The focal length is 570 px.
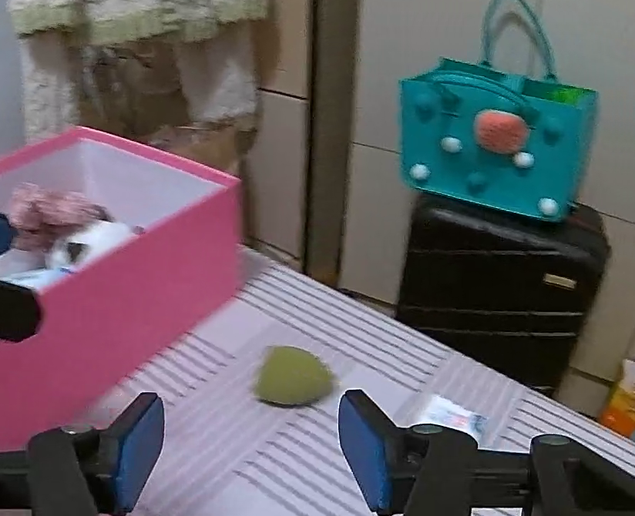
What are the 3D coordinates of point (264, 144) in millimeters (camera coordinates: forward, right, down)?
(1476, -134, -297)

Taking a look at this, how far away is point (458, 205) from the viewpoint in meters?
0.957

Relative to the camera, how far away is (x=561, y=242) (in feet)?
2.891

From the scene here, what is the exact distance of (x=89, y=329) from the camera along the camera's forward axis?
344mm

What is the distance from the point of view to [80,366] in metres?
0.348

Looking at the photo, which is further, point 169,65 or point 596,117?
point 169,65

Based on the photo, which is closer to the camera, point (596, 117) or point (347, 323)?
point (347, 323)

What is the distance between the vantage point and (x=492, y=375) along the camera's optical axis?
430 mm

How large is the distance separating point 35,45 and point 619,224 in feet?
3.840

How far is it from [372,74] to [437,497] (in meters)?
1.120

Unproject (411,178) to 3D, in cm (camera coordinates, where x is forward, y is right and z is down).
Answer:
(98.5, 16.5, -13.8)

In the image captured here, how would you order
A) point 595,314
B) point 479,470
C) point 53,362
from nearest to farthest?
point 479,470 < point 53,362 < point 595,314

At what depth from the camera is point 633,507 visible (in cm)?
7.1

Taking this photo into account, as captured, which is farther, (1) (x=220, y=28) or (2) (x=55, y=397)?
(1) (x=220, y=28)

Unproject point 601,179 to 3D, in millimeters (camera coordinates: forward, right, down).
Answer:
(992, 543, -151)

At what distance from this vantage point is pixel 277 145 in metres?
1.455

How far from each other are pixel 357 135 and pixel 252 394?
0.888m

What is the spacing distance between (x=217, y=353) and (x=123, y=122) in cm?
135.7

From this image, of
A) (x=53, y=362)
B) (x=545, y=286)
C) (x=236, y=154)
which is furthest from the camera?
(x=236, y=154)

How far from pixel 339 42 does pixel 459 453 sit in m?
1.181

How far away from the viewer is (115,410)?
0.370m

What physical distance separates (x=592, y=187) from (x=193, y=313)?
0.865m

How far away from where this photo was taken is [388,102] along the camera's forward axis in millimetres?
1132
